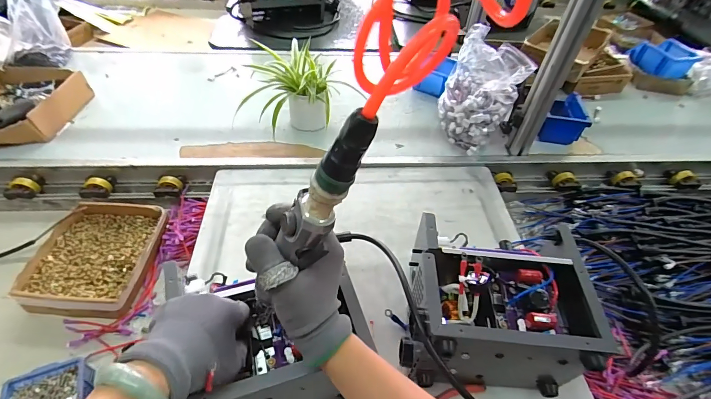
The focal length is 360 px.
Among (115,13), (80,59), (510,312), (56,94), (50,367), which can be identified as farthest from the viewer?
(115,13)

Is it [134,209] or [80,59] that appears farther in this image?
[80,59]

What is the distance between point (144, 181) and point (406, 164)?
1.899 feet

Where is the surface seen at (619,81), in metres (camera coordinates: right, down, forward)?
(0.751, -0.337, 1.022)

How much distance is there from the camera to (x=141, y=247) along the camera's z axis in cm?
67.3

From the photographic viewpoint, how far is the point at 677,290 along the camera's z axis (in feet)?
2.274

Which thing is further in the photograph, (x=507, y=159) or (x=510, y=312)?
(x=507, y=159)

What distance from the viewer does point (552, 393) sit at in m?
0.475

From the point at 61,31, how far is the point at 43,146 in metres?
0.444

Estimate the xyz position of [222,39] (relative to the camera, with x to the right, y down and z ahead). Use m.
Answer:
(-0.445, -0.536, 1.199)

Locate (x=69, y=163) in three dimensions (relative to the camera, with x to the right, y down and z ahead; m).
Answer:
(-0.606, -0.076, 0.760)

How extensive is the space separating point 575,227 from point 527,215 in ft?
0.317

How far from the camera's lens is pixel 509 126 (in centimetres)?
85.9

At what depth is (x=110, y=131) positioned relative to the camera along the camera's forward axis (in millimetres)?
841

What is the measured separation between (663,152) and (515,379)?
2.639ft

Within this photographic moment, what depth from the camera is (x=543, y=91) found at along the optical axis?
70.2cm

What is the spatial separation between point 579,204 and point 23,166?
1214 mm

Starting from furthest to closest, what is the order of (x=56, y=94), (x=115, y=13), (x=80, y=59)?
(x=115, y=13) > (x=80, y=59) > (x=56, y=94)

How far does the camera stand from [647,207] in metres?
0.765

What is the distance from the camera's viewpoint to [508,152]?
840mm

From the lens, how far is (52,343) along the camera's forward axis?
1.954ft

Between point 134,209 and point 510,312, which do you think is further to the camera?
point 134,209

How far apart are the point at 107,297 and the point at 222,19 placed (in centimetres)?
100.4
